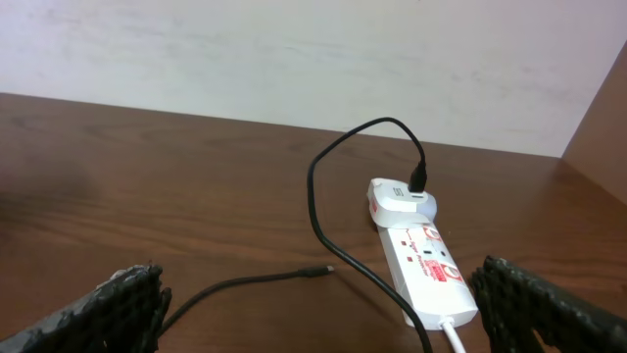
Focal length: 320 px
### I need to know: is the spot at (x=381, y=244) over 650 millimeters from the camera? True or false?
False

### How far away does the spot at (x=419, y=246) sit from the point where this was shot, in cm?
32.8 centimeters

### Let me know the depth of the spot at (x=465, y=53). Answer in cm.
54.0 centimeters

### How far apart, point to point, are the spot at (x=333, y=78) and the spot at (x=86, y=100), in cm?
45.7 centimeters

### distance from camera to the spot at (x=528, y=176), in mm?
557 millimeters

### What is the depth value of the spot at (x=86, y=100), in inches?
23.0 inches

